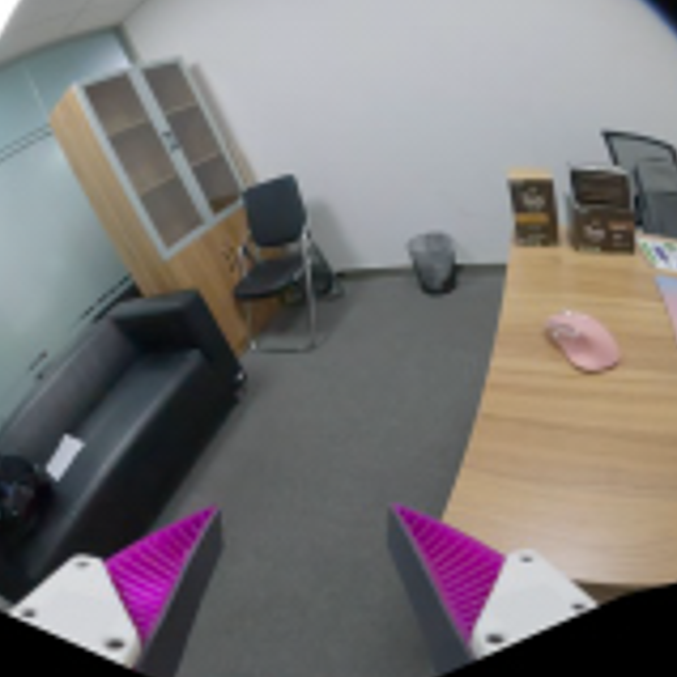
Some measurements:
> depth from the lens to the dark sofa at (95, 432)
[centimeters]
128.6 cm
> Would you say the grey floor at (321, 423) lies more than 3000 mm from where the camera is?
no
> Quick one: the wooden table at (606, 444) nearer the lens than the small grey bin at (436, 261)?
yes
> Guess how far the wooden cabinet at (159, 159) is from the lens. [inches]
64.5 in
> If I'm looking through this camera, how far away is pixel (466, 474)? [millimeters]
348 mm
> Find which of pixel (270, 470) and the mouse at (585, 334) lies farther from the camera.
pixel (270, 470)
